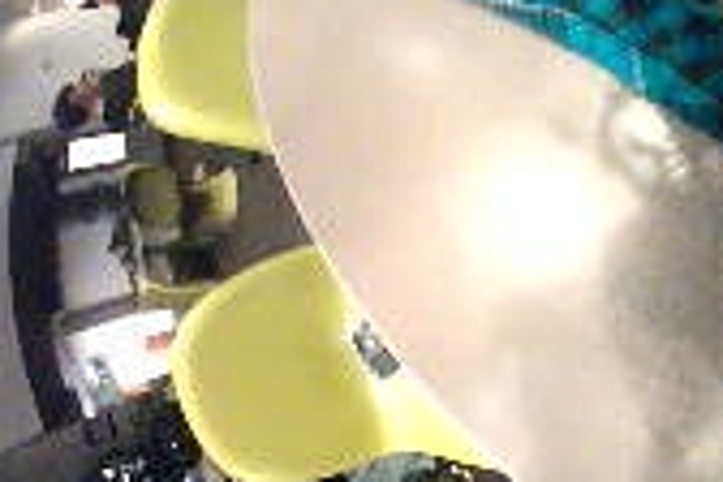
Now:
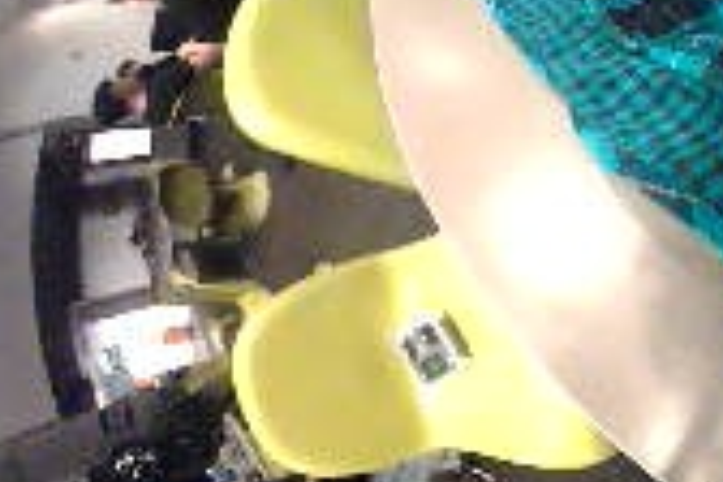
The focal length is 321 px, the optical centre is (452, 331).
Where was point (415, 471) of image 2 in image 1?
[385, 472]
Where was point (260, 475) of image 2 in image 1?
[231, 481]
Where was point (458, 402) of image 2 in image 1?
[411, 401]
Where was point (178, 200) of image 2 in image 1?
[144, 203]
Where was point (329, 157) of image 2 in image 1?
[225, 136]
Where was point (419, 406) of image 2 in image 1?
[375, 405]
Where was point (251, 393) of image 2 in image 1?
[192, 399]
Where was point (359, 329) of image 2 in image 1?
[301, 326]
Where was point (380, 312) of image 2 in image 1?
[320, 307]
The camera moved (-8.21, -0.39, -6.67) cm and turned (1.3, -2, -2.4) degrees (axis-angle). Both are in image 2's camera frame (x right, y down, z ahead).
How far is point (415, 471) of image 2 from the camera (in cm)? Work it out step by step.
In image 1: (385, 472)
Lens distortion: too large to triangulate
Depth ~ 113.5 cm
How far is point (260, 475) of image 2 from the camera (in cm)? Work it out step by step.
In image 1: (231, 481)
Lens distortion: too large to triangulate
Depth ~ 122.0 cm
